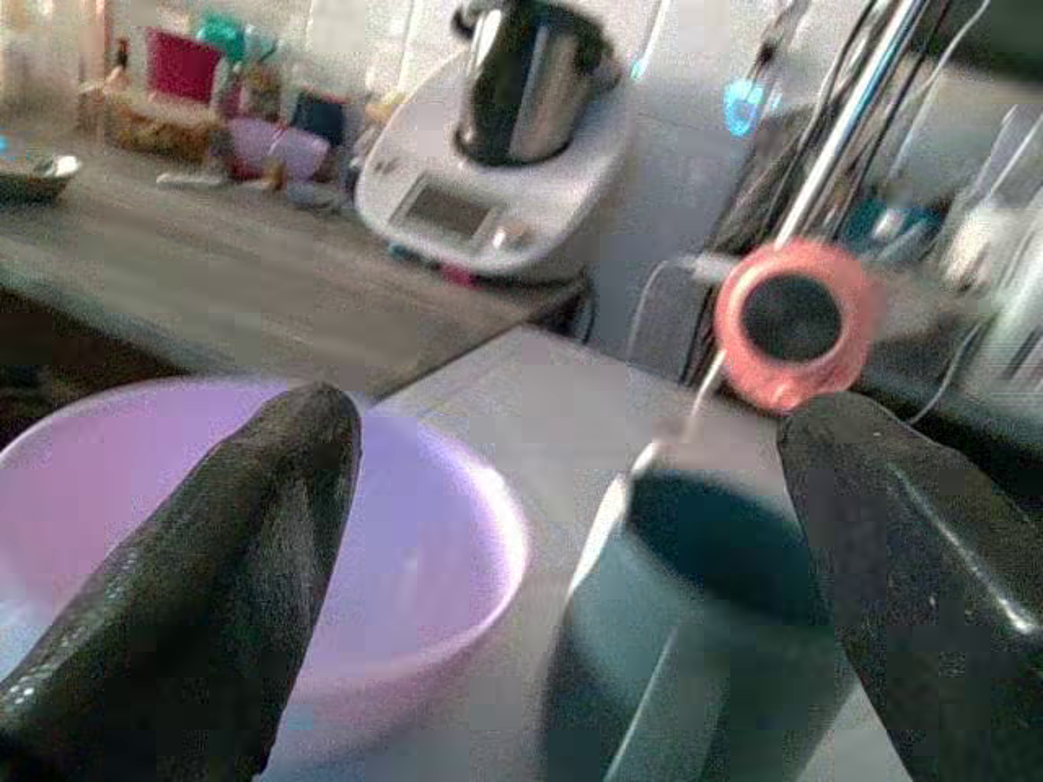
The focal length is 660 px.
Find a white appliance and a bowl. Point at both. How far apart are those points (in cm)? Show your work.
White appliance: at (497, 220), depth ≈ 75.3 cm
Bowl: at (432, 561), depth ≈ 23.2 cm
Gap in the image plane ≈ 24.7 cm
Depth gap = 75.3 - 23.2 = 52.1 cm
Total distance = sqrt(gap in the image plane^2 + depth gap^2) = sqrt(24.7^2 + 52.1^2) = 57.7 cm
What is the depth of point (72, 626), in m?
0.05
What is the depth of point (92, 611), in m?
0.06
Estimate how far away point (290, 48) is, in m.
1.07
